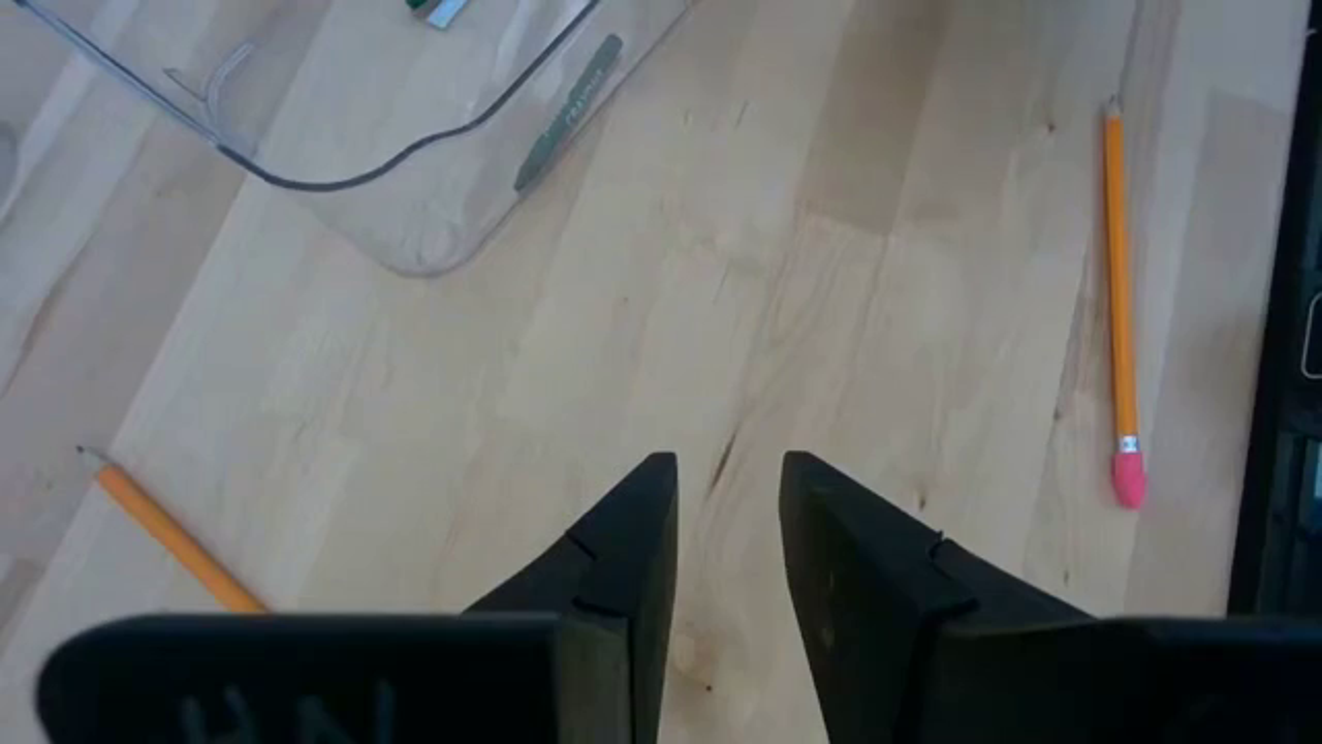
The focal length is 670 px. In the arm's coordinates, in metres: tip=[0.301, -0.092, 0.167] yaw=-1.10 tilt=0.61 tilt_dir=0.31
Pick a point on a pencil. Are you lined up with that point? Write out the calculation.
Pencil: at (1126, 463)
Spot straight below the gripper: (646, 532)
Offset right in the picture ≈ 0.211 m
Offset up in the picture ≈ 0.028 m
Picture right, in the arm's axes = (cos(yaw), sin(yaw)) = (cos(-1.10), sin(-1.10)) = (0.454, -0.891)
Picture up, in the arm's axes = (-sin(yaw), cos(yaw)) = (0.891, 0.454)
Move = offset right × picture right + offset up × picture up = 0.211 × (0.454, -0.891) + 0.028 × (0.891, 0.454) = (0.121, -0.175) m
Goal = tip + move = (0.301, -0.092) + (0.121, -0.175) = (0.422, -0.267) m
Distance to move = √(0.121² + (-0.175)²) = 0.213 m
Lined up (within 0.02 m)? 0.213 ≥ 0.02, so no
